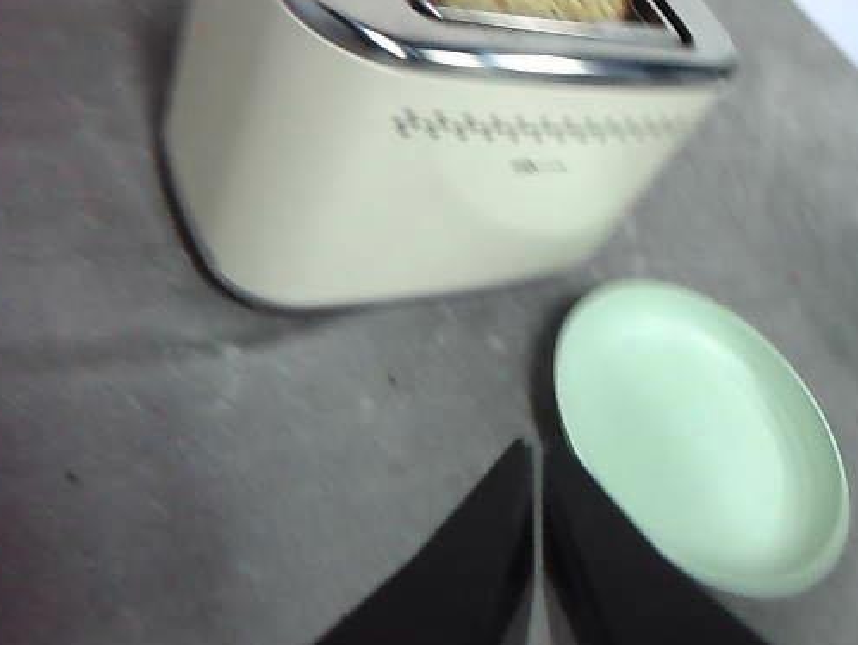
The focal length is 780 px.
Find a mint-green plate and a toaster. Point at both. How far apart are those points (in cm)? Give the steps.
Mint-green plate: pixel (695, 425), depth ≈ 49.1 cm
Toaster: pixel (374, 142), depth ≈ 31.2 cm
Difference across the image ≈ 22.1 cm
Depth difference = 49.1 - 31.2 = 17.9 cm
Distance = √(difference across the image² + depth difference²) = √(22.1² + 17.9²) = 28.4 cm
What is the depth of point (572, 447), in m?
0.420
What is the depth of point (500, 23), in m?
0.323
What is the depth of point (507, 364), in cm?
45.4
